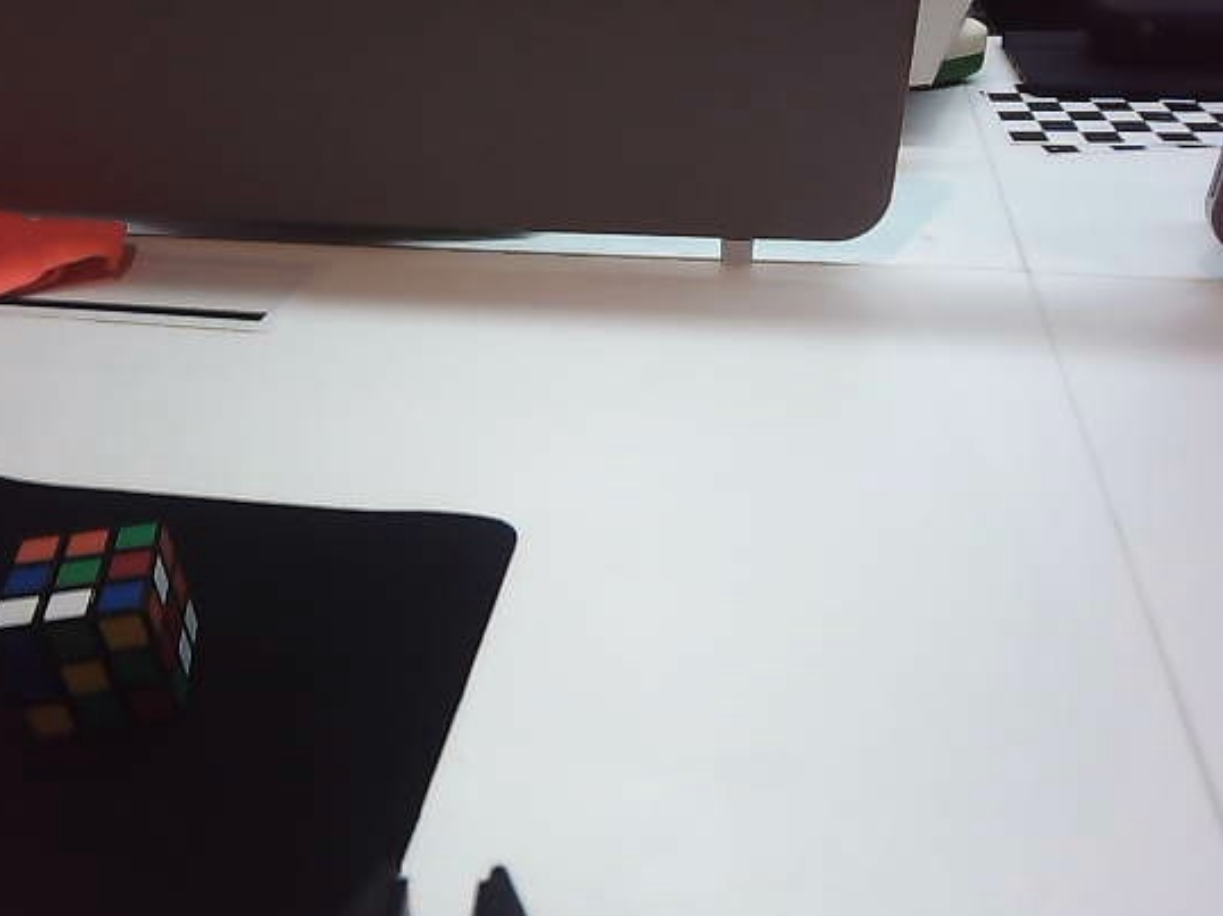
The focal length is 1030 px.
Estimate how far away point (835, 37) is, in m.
0.641
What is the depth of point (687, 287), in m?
0.728
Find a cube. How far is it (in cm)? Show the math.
Location: (94, 617)
Edge pixels: (78, 532), (109, 727)
Apparent span = sqrt((109 - 78)**2 + (727 - 532)**2) = 197 px
Physical span ~ 7.9 cm
Distance from the camera = focal length * physical span / apparent span = 1030 * 7.9 / 197 = 41.3 cm
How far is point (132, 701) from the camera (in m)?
0.406
